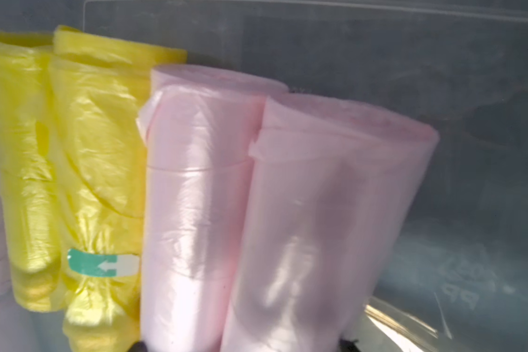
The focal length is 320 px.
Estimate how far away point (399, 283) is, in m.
0.12
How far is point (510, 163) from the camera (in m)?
0.09
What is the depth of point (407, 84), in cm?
10.1
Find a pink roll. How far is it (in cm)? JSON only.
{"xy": [322, 232], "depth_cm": 8.1}
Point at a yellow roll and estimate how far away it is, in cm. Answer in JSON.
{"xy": [13, 55], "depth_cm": 12.2}
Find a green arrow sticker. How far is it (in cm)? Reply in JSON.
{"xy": [88, 264], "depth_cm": 12.5}
